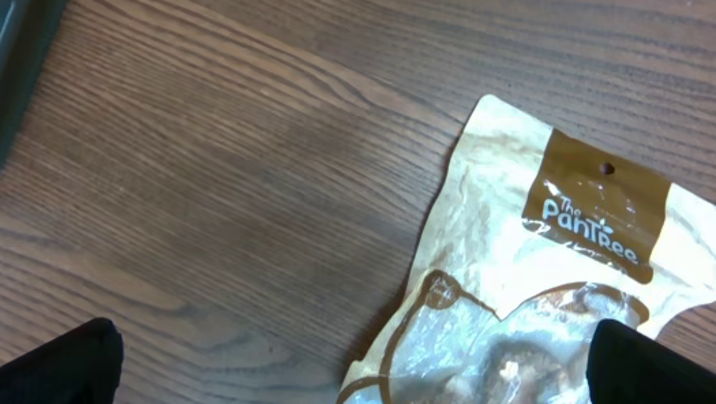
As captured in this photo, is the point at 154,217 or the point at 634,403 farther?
the point at 154,217

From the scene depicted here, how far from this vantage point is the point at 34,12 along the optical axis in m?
0.232

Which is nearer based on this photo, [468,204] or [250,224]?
[468,204]

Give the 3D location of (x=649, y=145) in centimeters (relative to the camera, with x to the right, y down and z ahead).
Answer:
(16.3, -3.2, 24.7)

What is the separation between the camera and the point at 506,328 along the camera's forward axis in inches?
9.26

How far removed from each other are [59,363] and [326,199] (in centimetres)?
18.6

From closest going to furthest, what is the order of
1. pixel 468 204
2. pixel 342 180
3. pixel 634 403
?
pixel 634 403, pixel 468 204, pixel 342 180

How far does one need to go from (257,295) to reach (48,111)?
16.8cm

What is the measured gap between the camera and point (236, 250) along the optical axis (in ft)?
0.842

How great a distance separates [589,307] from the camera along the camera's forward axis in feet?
0.740

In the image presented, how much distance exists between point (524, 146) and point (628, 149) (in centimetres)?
6.1

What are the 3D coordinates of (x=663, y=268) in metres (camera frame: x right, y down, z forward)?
(0.154, 0.033, 0.226)

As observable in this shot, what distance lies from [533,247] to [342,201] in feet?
0.340

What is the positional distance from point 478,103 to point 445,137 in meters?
0.027

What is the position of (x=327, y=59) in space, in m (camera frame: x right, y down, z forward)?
(-0.017, -0.082, 0.253)

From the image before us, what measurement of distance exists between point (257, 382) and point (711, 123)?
29.5cm

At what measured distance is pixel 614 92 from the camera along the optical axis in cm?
24.8

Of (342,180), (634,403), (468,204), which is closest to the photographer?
(634,403)

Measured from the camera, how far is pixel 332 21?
9.94 inches

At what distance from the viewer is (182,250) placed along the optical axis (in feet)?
0.846

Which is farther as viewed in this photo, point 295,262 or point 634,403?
point 295,262

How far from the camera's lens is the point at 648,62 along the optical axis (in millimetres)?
247

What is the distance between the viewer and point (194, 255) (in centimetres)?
25.8
